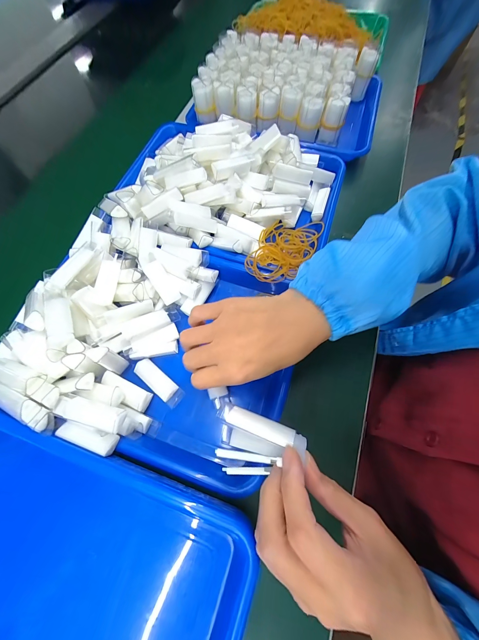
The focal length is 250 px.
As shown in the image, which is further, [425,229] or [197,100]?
[197,100]

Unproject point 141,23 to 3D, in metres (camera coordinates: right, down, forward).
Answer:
(-0.291, -0.880, 0.744)

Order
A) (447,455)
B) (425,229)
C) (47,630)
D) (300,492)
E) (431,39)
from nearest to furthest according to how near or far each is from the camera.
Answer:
(300,492) < (447,455) < (425,229) < (47,630) < (431,39)

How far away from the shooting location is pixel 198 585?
0.213m

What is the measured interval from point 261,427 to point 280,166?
0.342 m

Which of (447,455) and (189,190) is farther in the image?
(189,190)

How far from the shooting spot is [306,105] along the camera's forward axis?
39.6 cm

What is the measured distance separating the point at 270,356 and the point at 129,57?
1.172 metres

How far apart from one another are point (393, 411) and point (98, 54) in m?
1.313

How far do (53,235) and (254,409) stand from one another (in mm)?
2220

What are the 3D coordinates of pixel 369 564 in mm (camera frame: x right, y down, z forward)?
(80, 151, 154)

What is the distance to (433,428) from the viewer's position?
20.6cm

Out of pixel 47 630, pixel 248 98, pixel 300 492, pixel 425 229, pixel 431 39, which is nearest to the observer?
pixel 300 492

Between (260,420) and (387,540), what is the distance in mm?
111

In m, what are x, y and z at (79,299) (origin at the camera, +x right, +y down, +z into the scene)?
(-0.181, -0.024, 0.284)

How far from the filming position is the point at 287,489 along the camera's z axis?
162mm

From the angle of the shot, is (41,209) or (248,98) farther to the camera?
(41,209)

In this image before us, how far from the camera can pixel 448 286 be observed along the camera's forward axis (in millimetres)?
262

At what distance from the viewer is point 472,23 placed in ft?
4.085

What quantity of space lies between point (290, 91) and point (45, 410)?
54.6cm

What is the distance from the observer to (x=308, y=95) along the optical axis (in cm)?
39.9

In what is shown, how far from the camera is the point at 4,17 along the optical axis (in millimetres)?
782

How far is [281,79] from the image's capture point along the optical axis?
1.346 feet
